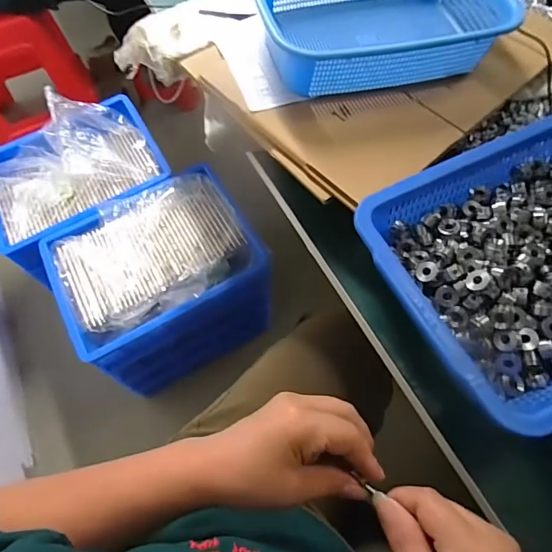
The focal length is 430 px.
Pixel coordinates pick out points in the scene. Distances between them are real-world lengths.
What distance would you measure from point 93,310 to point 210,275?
239 mm

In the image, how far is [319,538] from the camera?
45.0 centimetres

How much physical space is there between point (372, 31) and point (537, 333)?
416 millimetres

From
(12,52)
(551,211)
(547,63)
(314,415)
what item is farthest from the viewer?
(12,52)

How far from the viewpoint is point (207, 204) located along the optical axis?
915 millimetres

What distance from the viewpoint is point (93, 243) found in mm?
888

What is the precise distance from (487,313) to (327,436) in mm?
192

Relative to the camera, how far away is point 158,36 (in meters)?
0.605

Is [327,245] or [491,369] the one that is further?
[327,245]

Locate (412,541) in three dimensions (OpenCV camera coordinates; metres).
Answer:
(0.086, 0.170, 0.297)

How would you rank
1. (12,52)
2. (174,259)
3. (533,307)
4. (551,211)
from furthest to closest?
1. (12,52)
2. (174,259)
3. (551,211)
4. (533,307)

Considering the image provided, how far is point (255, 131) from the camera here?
0.483 meters

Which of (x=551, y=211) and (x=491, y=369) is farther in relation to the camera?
(x=551, y=211)

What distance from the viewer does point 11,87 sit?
154.3 cm

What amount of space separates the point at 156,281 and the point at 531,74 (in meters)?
0.689

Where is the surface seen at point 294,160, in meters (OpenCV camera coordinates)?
(0.018, -0.128, 0.470)

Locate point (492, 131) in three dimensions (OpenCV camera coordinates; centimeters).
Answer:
(27.1, -18.6, 56.0)

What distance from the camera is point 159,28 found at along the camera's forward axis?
0.613 metres

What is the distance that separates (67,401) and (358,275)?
1094 mm

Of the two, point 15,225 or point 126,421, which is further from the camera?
point 126,421

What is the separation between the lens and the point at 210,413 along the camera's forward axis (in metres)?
0.565

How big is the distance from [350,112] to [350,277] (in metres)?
0.190

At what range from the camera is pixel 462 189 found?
1.513 feet
